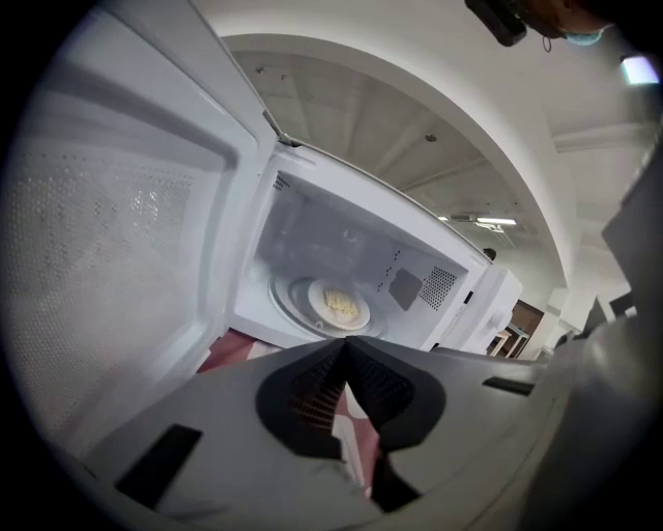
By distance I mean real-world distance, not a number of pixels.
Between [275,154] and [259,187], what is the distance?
3.7 cm

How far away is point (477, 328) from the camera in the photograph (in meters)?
0.185

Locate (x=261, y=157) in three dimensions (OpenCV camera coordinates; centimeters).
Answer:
(-6.5, -8.9, 11.0)

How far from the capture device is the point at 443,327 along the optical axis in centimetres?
21.4

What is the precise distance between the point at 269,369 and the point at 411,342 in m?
0.247

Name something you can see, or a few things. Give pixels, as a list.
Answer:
- turntable (288, 295)

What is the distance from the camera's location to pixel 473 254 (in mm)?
186

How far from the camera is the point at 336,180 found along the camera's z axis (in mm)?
151

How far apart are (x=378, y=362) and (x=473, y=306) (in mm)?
226

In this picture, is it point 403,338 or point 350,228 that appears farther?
point 350,228

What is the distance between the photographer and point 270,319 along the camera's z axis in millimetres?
188

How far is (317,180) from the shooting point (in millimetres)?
149

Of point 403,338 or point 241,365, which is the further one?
point 403,338

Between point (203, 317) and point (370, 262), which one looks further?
point (370, 262)

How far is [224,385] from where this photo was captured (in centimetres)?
4.6

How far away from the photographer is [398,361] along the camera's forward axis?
0.068 m

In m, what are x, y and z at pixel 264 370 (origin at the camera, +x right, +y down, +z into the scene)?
(-0.034, 0.051, 0.061)
